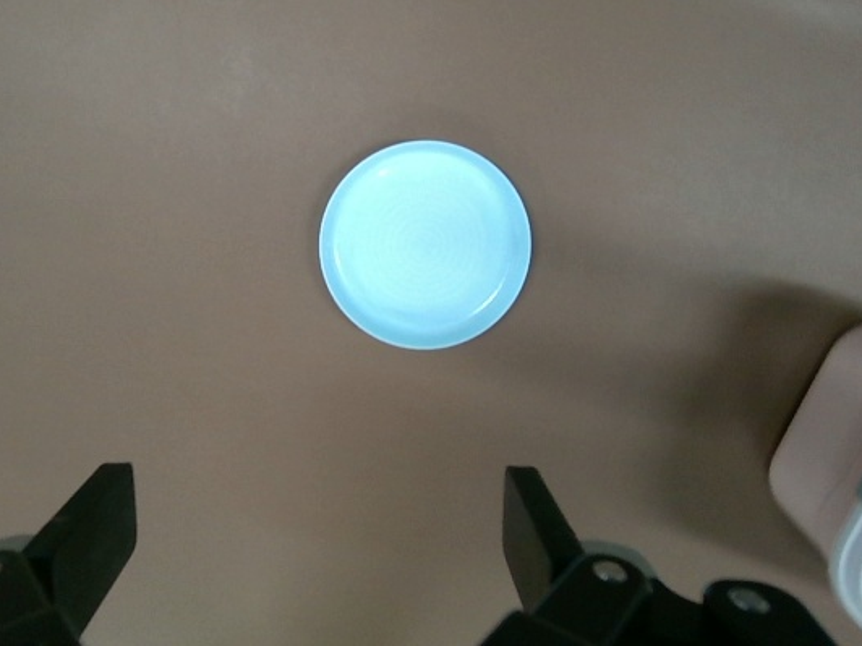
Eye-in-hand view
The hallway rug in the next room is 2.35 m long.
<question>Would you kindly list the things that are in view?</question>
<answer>There is a light blue plate, two black gripper fingers, and a pale pinkish object with a light blue curved edge beside it, partly out of frame.</answer>
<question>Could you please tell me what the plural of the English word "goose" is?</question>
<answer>Geese</answer>
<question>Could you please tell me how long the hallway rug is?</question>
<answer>2.35 m</answer>
<question>What depth does the camera see the blue plate @ (428, 243) at?</question>
<answer>I'd estimate 22.3 inches.</answer>
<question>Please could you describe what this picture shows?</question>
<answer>A light blue plate rests on a plain brownish surface, with black gripper fingers at the bottom and a pale pinkish object partly visible at the right edge.</answer>
<question>What's the actual width across the blue plate @ (428, 243)?</question>
<answer>Around 7.4 inches across.</answer>
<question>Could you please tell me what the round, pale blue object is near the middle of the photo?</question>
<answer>It looks like a light blue plate.</answer>
